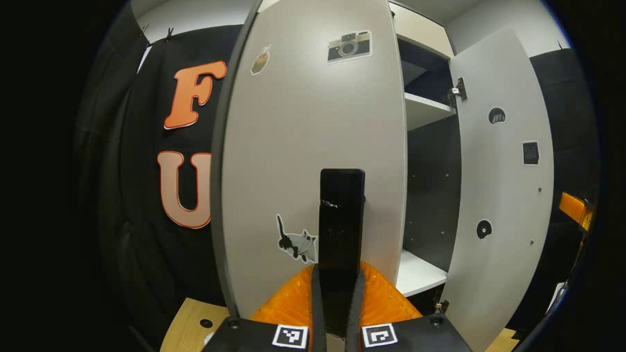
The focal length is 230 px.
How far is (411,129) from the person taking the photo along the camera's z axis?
0.591 metres

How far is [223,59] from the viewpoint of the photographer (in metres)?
0.860

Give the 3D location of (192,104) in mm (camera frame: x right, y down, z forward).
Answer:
(-560, -363, 855)

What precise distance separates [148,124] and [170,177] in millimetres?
353

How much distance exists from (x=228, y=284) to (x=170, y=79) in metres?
1.115

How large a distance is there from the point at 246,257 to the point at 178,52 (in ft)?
4.131

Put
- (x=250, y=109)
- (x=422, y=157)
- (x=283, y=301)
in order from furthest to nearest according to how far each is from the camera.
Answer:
(x=422, y=157) → (x=250, y=109) → (x=283, y=301)

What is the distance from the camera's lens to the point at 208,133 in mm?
859

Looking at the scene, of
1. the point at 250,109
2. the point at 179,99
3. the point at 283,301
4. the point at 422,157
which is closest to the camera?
the point at 283,301

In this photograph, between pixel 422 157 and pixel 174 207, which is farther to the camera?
pixel 174 207

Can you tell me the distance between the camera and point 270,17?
27.2 cm

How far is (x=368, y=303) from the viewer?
9.3 centimetres

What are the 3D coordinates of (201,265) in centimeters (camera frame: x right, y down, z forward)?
(-55.7, 50.1, 90.6)

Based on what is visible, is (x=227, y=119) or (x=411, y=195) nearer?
(x=227, y=119)

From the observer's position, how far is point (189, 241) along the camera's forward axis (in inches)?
35.20

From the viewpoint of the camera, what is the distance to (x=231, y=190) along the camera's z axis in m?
0.288

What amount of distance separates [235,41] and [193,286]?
1462 millimetres

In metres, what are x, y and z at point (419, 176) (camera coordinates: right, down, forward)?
(0.305, 0.003, 0.577)

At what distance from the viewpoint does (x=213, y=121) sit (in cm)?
85.6

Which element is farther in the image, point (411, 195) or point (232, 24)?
point (232, 24)

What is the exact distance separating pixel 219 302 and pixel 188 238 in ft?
1.388

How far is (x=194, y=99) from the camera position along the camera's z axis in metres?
0.855

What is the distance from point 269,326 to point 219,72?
1076mm
